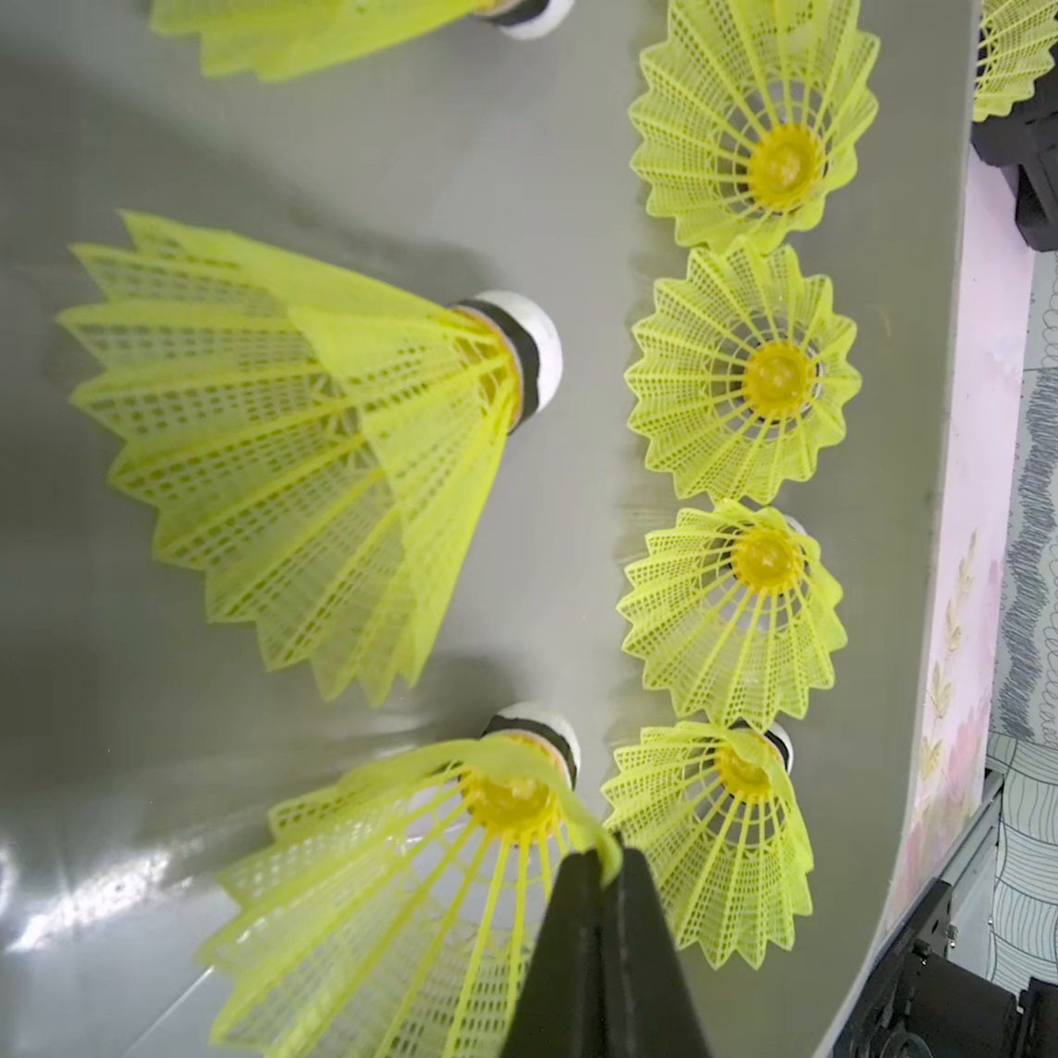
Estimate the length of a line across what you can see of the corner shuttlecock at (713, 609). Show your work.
Physical span: about 6.2 cm
Edges: (631, 591), (846, 640)
Span in pixels = sqrt((846 - 631)^2 + (640 - 591)^2) = 221 px
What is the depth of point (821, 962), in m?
0.198
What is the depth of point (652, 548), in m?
0.179
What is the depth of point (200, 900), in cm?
11.3
